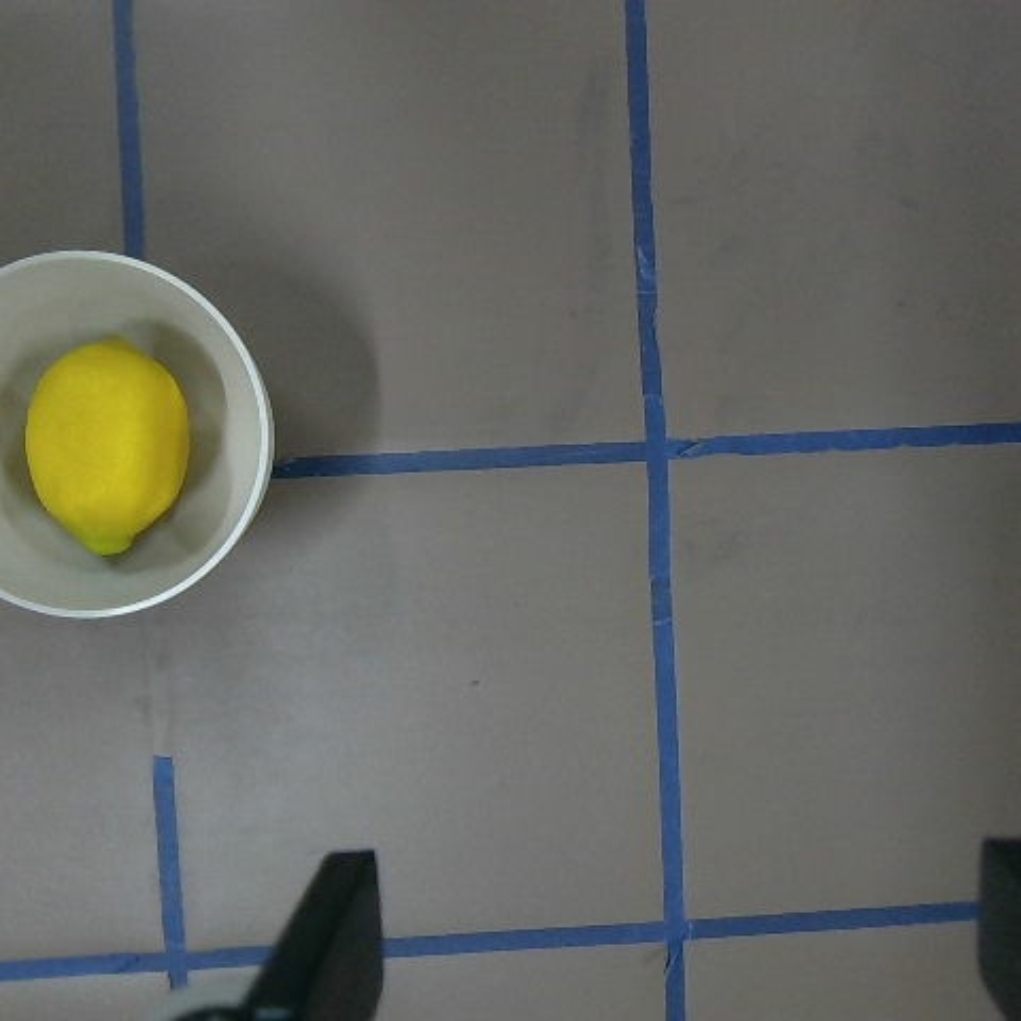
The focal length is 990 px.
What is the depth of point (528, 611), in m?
0.484
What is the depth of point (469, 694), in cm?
48.5
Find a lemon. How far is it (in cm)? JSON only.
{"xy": [107, 437], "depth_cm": 41.5}
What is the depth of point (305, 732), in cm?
48.3
